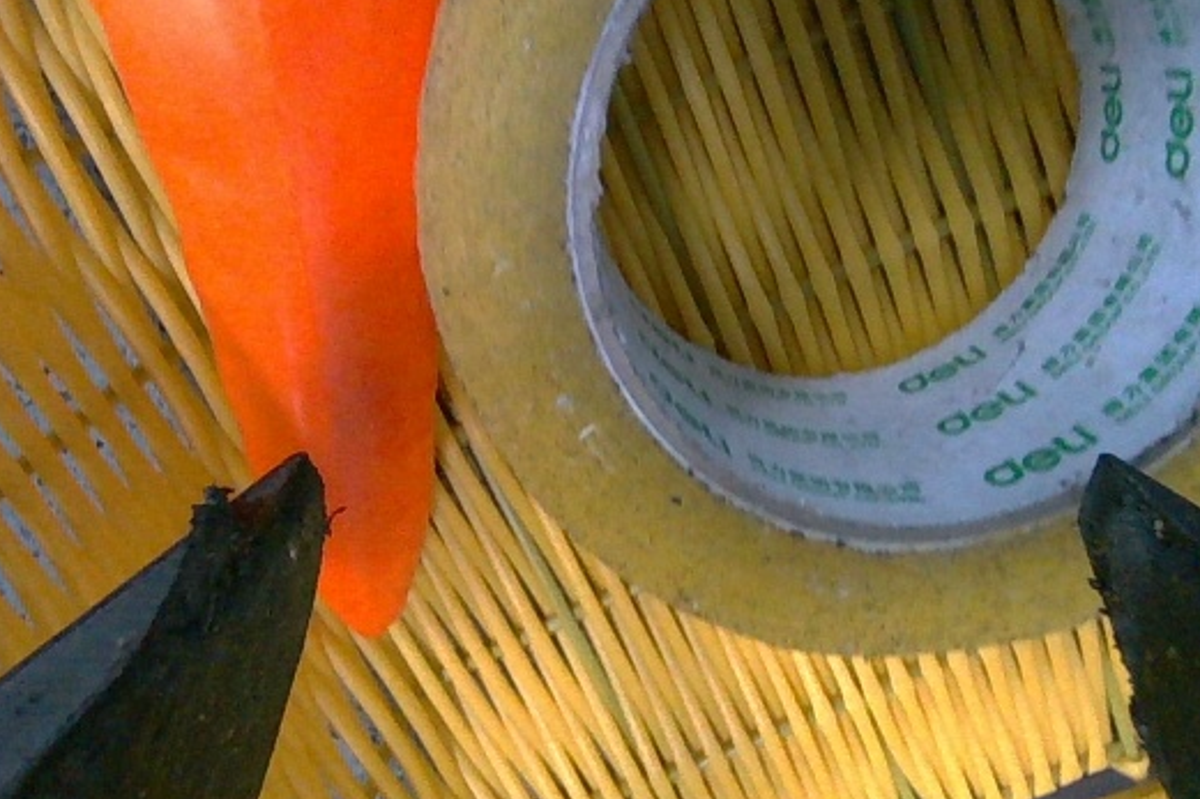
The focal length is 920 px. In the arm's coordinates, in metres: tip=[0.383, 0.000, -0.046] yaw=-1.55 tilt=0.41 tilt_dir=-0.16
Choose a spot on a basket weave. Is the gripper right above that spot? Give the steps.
Basket weave: at (542, 712)
Spot straight below the gripper: (701, 488)
Offset right in the picture ≈ -0.014 m
Offset up in the picture ≈ -0.062 m
Picture right, in the arm's axes = (cos(yaw), sin(yaw)) = (cos(-1.55), sin(-1.55)) = (0.021, -1.000)
Picture up, in the arm's axes = (-sin(yaw), cos(yaw)) = (1.000, 0.021)
Move = offset right × picture right + offset up × picture up = -0.014 × (0.021, -1.000) + (-0.062) × (1.000, 0.021) = (-0.062, 0.013) m
Goal = tip + move = (0.383, 0.000) + (-0.062, 0.013) = (0.321, 0.013) m
Length of the move = √((-0.062)² + 0.013²) = 0.063 m
Lined up (within 0.02 m)? 0.063 ≥ 0.02, so no
